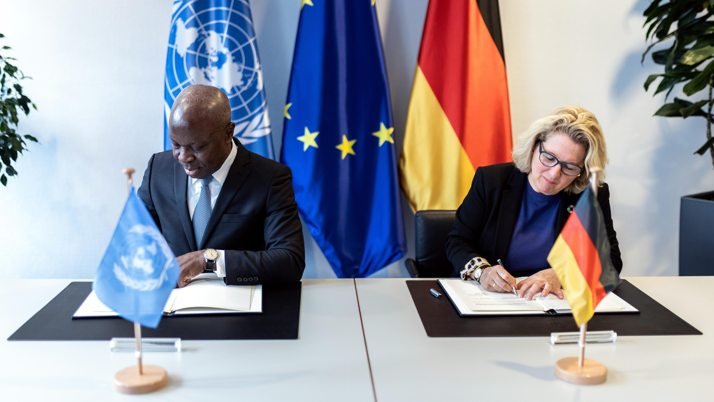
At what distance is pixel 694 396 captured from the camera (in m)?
1.13

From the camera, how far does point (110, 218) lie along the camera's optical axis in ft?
9.91

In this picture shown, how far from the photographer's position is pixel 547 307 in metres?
1.57

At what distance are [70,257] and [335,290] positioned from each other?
7.03 ft

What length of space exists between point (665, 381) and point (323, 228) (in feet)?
6.27

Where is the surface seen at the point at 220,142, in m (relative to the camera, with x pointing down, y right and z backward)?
(-0.21, -0.49, -1.82)

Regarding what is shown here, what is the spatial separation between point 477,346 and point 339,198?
5.29 feet

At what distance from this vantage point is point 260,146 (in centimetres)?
270

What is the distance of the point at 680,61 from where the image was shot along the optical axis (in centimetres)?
262

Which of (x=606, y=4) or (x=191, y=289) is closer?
(x=191, y=289)

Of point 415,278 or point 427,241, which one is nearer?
point 415,278

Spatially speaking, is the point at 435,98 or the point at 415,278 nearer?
the point at 415,278

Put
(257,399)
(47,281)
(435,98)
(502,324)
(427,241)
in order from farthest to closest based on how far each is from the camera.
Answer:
(435,98) > (427,241) > (47,281) > (502,324) > (257,399)

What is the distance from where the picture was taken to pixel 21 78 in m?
2.63

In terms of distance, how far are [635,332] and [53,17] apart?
3141 mm

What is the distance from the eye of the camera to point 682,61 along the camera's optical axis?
2.59 m

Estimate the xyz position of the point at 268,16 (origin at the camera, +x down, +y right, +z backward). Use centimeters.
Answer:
(-105, -51, -288)

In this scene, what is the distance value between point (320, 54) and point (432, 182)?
0.94m

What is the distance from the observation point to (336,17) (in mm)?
2729

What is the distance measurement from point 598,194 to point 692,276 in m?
0.51

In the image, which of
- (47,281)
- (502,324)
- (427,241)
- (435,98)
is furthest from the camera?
(435,98)

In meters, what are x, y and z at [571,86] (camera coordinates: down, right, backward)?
(-0.70, 1.31, -3.08)

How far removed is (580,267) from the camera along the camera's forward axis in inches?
46.2
